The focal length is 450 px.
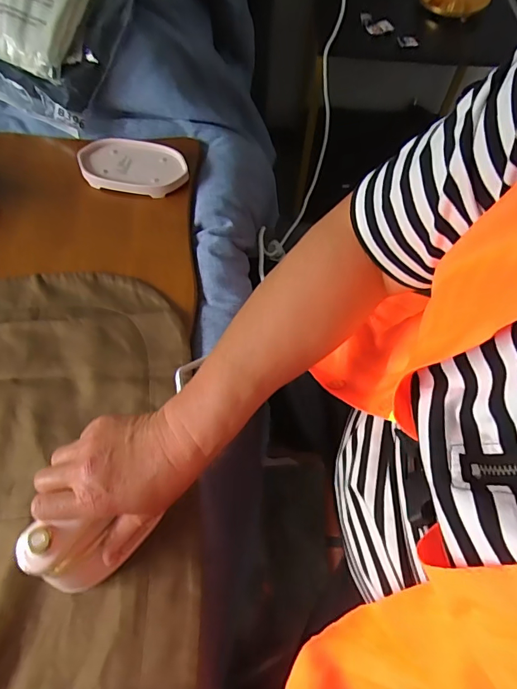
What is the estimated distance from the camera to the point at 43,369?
20.36 inches

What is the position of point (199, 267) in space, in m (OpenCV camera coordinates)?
(-0.080, -0.105, 0.607)

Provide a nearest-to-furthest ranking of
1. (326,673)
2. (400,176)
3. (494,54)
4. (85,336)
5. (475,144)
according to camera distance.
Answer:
(475,144) < (400,176) < (326,673) < (85,336) < (494,54)

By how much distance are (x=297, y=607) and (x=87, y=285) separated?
28.32 inches

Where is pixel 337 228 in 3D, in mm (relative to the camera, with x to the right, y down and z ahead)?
(58, -86, 331)

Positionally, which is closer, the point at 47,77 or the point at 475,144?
the point at 475,144

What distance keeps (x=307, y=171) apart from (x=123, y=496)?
1485 millimetres

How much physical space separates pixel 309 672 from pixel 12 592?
0.27 m

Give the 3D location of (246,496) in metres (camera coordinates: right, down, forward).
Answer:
(-0.026, 0.323, 0.952)

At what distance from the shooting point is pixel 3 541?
0.43m

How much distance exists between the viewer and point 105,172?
0.66 metres

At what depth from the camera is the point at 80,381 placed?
514 millimetres

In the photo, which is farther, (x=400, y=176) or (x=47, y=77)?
(x=47, y=77)

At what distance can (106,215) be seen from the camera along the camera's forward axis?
658 millimetres

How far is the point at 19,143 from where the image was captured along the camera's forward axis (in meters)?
0.73

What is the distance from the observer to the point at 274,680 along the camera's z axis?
765 mm

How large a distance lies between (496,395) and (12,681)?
0.45 m

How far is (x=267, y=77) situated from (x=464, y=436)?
1.31 m

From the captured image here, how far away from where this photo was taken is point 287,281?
33.8 centimetres

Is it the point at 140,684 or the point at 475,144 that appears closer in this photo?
the point at 475,144

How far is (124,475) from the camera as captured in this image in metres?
0.34

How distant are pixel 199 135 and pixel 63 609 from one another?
67.4 cm

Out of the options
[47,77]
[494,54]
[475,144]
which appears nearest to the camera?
[475,144]
